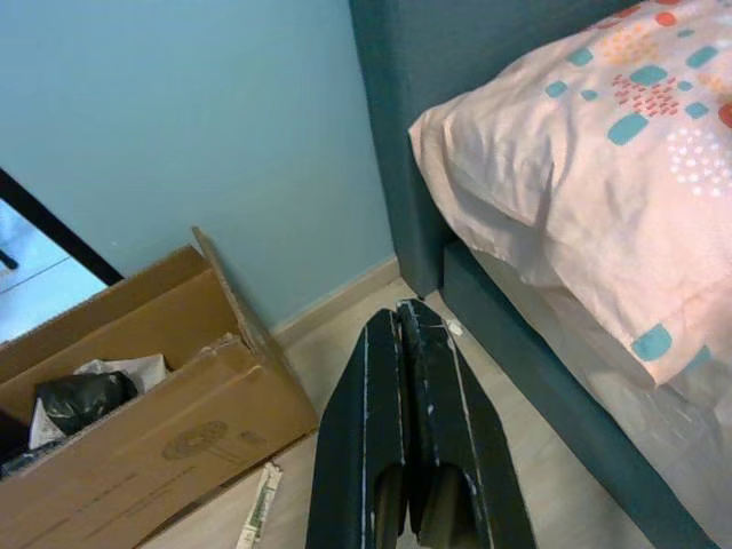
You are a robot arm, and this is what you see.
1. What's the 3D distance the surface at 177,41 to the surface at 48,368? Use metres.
0.489m
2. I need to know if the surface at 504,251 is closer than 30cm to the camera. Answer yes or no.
No
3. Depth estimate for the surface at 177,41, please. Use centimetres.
47.9cm
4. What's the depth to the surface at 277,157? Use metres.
0.646m
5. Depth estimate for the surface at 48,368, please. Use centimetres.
66.9cm
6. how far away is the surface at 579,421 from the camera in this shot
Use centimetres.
69.9cm
